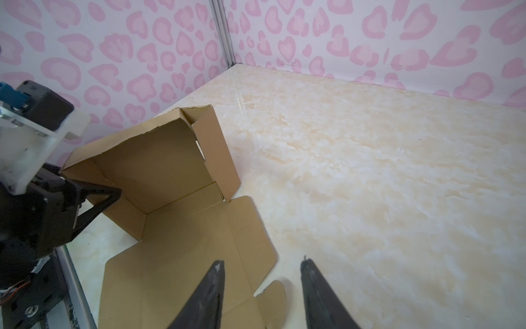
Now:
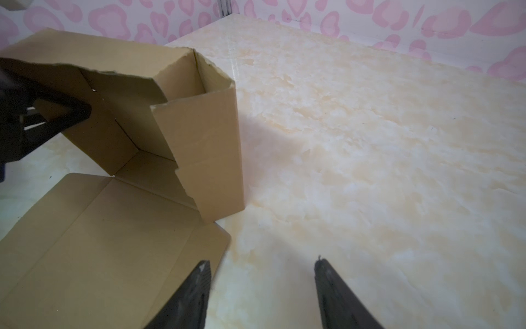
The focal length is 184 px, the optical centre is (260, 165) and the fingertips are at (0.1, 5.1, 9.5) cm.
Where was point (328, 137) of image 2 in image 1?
[315, 164]
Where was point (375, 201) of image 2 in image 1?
[351, 214]
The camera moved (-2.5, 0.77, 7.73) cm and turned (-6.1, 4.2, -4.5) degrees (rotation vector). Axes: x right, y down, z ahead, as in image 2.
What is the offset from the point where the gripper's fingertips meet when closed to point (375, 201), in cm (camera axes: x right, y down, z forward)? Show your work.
Same point in image 1: (351, 214)
Lens distortion: small
With the camera's turn undone = (351, 214) rotated by (6.1, -4.2, 4.5) degrees = (330, 198)
Disparity in x = 330 − 375 = -45 px
Pixels from centre = 330 − 260 = 70 px
Depth = (focal length × move right − pixels from centre × move ahead) ÷ disparity = (184 × (-2.5) − 70 × 7.73) ÷ (-45) = (-460 − 541.1) ÷ (-45) = -1001.1 ÷ (-45) = 22.2 cm
Right of the camera ≈ 13.9 cm
Down from the camera ≈ 4.1 cm
From the fingertips = (right, down, depth) − fingertips = (13.9, 4.1, 22.2) − (0.1, 5.1, 9.5) = (13.8, -1.0, 12.7) cm
Between the fingers? no
